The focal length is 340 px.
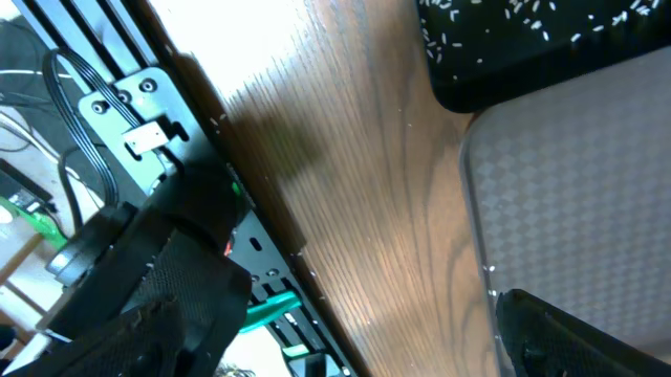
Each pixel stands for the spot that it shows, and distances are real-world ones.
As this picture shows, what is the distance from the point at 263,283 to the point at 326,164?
12.6 centimetres

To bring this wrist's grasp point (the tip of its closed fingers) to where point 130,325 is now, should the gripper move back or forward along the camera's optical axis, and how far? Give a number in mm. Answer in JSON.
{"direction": "back", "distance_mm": 22}

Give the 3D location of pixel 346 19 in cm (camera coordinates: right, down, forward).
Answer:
(0.5, -11.5, 23.0)

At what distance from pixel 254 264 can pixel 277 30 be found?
19.1 cm

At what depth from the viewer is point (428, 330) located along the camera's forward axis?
40.4 cm

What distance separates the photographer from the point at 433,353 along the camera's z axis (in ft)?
1.405

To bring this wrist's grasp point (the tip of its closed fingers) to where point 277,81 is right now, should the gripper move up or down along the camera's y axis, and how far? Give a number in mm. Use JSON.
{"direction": "up", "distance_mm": 113}

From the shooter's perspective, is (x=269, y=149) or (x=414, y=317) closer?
(x=269, y=149)

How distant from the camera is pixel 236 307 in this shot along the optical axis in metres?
0.188

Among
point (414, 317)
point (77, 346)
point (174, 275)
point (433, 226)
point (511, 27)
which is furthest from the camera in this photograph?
point (414, 317)

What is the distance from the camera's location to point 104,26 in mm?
206

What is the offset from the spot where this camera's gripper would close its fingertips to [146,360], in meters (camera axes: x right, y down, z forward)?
(-0.045, 0.008, -0.014)

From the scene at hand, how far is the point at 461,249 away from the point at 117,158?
30.5 centimetres

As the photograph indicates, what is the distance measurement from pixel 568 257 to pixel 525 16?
24.9 centimetres

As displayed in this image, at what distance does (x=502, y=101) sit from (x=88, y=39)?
0.273 metres

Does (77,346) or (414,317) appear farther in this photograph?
(414,317)

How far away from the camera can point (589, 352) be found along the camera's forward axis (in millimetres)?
63

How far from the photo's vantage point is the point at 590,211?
1.051 ft

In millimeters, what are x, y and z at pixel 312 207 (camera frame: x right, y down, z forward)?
(-23, 17, 308)

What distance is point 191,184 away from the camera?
0.757ft

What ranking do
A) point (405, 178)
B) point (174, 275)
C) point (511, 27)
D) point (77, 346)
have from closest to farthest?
point (77, 346), point (174, 275), point (511, 27), point (405, 178)

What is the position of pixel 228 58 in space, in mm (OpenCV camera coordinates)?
(-78, -93, 239)

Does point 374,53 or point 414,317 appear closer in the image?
point 374,53

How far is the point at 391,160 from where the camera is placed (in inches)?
11.27

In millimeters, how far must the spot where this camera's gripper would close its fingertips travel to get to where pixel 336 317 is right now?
311

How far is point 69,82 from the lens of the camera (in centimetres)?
21.0

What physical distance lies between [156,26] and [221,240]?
5.89 inches
